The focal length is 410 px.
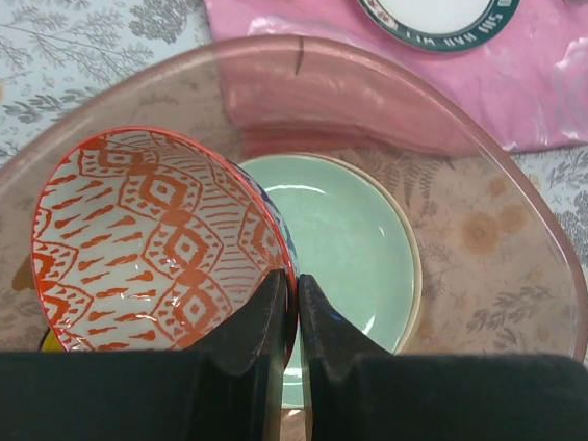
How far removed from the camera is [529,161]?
44.7cm

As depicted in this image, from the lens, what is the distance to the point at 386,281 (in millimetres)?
330

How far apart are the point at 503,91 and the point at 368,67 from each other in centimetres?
25.8

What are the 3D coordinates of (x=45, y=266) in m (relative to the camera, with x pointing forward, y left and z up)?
(0.166, 0.102, -0.019)

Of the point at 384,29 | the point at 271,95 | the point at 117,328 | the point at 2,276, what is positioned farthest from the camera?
the point at 384,29

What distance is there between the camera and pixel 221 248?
0.627 ft

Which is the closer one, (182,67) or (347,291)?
(182,67)

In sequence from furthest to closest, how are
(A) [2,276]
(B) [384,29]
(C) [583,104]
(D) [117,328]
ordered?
(C) [583,104], (B) [384,29], (A) [2,276], (D) [117,328]

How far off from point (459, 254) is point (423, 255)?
0.041 m

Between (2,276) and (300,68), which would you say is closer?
(300,68)

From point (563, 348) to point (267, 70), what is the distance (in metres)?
0.271

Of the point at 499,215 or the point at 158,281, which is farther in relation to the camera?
the point at 499,215

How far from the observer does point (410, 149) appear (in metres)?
0.427

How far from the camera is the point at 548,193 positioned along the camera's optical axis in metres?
0.447

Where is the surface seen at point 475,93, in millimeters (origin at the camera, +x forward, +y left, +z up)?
(433, -192, 135)

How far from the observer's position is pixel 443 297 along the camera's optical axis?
16.46 inches

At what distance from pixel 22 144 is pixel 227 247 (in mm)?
298

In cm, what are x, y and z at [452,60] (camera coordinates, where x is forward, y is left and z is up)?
(43.7, -16.9, 17.0)

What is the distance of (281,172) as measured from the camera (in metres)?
0.326

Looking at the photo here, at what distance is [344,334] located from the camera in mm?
88

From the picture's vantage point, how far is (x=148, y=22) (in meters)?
0.402

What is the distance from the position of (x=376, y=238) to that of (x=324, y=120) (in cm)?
11.8

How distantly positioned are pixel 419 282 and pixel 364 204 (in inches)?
3.22
